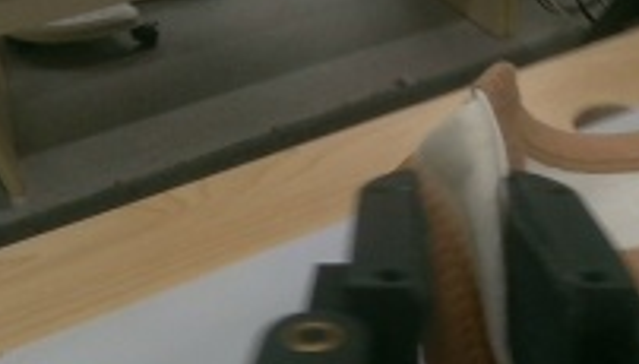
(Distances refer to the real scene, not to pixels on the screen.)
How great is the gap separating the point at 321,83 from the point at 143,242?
1.222 meters

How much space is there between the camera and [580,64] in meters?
0.458

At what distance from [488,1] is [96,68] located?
966 mm

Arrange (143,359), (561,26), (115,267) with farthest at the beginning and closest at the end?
(561,26)
(115,267)
(143,359)

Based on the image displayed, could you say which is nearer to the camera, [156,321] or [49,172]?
[156,321]

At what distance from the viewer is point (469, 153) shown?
0.346ft

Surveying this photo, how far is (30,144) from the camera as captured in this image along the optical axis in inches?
59.60

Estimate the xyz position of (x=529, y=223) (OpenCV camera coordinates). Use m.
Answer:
(0.028, 0.005, 0.088)

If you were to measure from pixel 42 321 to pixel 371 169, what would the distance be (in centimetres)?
18.5

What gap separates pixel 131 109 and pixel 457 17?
2.698 ft

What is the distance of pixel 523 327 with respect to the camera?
0.280 feet

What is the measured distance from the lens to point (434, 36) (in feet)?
5.470

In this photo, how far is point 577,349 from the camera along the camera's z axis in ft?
0.239

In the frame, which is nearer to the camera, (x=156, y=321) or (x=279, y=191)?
(x=156, y=321)

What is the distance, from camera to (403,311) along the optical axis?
0.257ft

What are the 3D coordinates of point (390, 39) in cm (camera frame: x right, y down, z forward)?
(17.8, -34.9, 168.2)

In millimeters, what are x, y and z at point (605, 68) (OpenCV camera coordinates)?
(194, -77, 449)

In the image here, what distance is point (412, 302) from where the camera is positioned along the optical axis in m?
0.078

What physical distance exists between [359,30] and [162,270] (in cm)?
145.9

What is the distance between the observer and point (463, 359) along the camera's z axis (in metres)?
0.092

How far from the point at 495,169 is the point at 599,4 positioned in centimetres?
169.8

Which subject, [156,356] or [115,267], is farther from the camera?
[115,267]

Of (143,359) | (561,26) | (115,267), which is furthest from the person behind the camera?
(561,26)
